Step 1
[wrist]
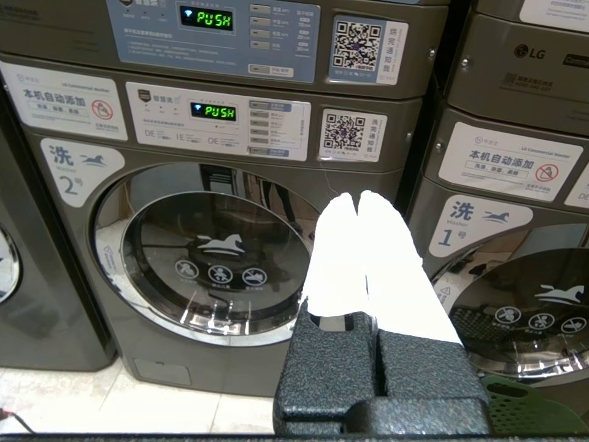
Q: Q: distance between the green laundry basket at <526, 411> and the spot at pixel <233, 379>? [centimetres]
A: The green laundry basket at <526, 411> and the spot at pixel <233, 379> sit about 80.5 cm from each other.
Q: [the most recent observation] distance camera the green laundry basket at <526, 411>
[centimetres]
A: The distance between the lens and the green laundry basket at <526, 411> is 100.2 cm.
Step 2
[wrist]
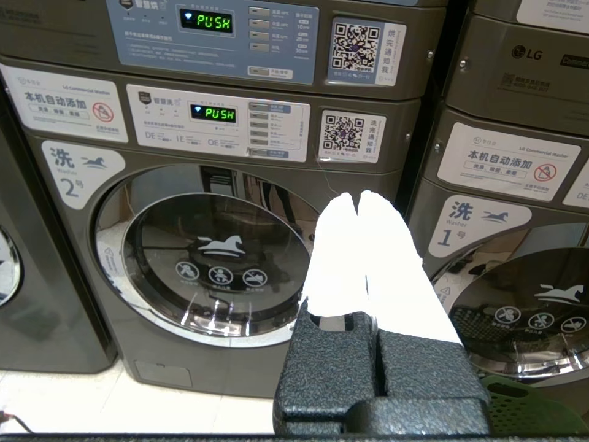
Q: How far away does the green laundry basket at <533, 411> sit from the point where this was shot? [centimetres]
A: Seen from the camera, the green laundry basket at <533, 411> lies at a depth of 99.7 cm.
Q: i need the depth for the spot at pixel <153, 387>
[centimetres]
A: Seen from the camera, the spot at pixel <153, 387> lies at a depth of 127.0 cm.
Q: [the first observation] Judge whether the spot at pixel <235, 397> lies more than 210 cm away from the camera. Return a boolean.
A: false
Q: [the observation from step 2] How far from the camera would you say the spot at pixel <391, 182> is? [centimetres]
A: Measured from the camera, the spot at pixel <391, 182> is 71.1 cm away.
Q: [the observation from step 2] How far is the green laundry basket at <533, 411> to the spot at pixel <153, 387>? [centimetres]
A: The green laundry basket at <533, 411> and the spot at pixel <153, 387> are 109.0 cm apart.
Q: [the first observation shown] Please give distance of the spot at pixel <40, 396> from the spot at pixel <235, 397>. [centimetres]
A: The actual distance between the spot at pixel <40, 396> and the spot at pixel <235, 397> is close to 56.5 cm.
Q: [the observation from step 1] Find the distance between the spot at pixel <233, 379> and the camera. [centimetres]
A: The spot at pixel <233, 379> is at a depth of 118.2 cm.
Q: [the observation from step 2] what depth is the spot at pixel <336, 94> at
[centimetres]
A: The spot at pixel <336, 94> appears at a camera distance of 59.8 cm.
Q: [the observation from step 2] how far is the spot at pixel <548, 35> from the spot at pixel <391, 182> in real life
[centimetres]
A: A string stretched from the spot at pixel <391, 182> to the spot at pixel <548, 35> would measure 31.7 cm.
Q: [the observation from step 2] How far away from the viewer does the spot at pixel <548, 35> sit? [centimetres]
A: The spot at pixel <548, 35> has a depth from the camera of 48.5 cm.
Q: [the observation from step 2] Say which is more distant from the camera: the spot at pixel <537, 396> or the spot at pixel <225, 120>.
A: From the camera's viewpoint, the farther of the spot at pixel <537, 396> and the spot at pixel <225, 120> is the spot at pixel <537, 396>.
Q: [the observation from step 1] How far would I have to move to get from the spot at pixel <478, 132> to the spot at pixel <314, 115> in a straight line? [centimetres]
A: distance from the spot at pixel <478, 132> to the spot at pixel <314, 115> is roughly 24.8 cm
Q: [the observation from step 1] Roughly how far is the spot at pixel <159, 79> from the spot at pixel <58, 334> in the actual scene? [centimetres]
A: The distance of the spot at pixel <159, 79> from the spot at pixel <58, 334> is about 87.5 cm.
